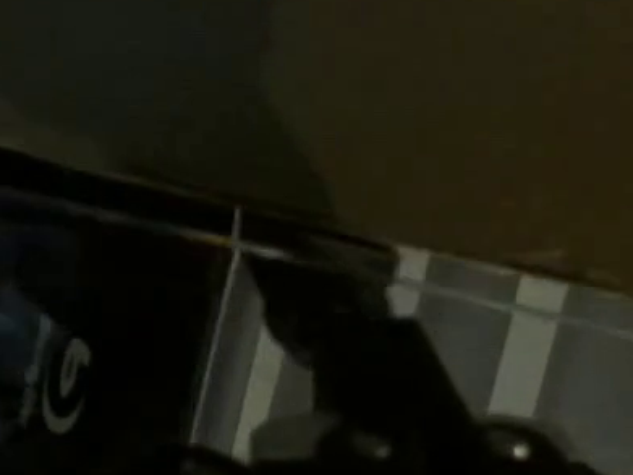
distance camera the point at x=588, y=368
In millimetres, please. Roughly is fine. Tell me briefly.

Roughly 351 millimeters.

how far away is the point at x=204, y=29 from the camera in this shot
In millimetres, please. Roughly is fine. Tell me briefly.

186 millimeters, roughly.

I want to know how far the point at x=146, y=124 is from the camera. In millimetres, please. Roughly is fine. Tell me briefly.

185 millimeters from the camera.

